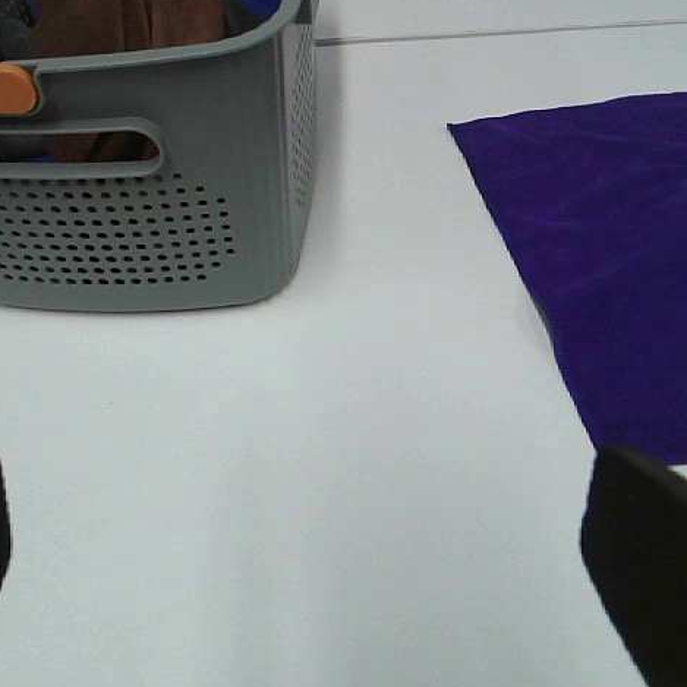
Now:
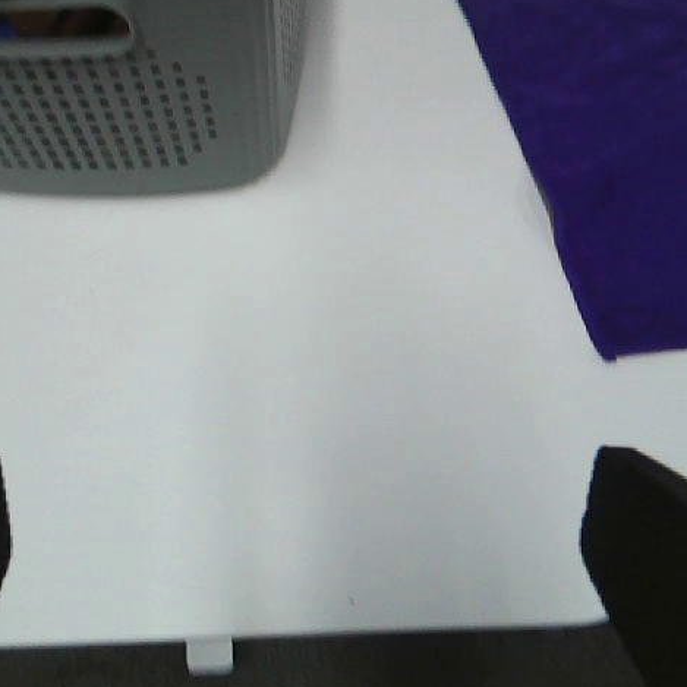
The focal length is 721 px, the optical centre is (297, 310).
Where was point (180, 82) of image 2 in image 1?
[203, 203]
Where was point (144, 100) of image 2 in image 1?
[169, 219]
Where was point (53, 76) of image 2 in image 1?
[88, 197]
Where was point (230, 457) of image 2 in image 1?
[238, 562]
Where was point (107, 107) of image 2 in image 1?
[135, 226]
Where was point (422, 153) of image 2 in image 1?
[426, 273]
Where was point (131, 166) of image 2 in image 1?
[154, 282]
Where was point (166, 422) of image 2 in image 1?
[174, 526]
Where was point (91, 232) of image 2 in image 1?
[112, 343]
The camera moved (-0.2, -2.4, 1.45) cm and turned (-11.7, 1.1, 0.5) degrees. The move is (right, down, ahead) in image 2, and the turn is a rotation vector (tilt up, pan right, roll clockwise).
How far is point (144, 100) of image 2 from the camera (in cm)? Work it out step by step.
Match in image 1: (169, 219)
Lens distortion: small
Without the rotation = (169, 219) rotated by (11.7, -1.1, -0.5) degrees = (147, 64)
Shift in y = 64 - 100 = -36 px
Pixels from centre = 64 - 310 = -246 px
Depth = (focal length * move down - pixels from centre * move ahead) / shift = (721 * (-2.4) - (-246) * 1.45) / (-36) = (-1730.4 - (-356.7)) / (-36) = -1373.7 / (-36) = 38.2 cm
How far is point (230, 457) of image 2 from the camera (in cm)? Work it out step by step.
Match in image 1: (238, 562)
Lens distortion: small
Without the rotation = (238, 562) rotated by (11.7, -1.1, -0.5) degrees = (229, 407)
Shift in y = 407 - 457 = -50 px
Pixels from centre = 407 - 310 = 97 px
Depth = (focal length * move down - pixels from centre * move ahead) / shift = (721 * (-2.4) - 97 * 1.45) / (-50) = (-1730.4 - 140.65) / (-50) = -1871.05 / (-50) = 37.4 cm
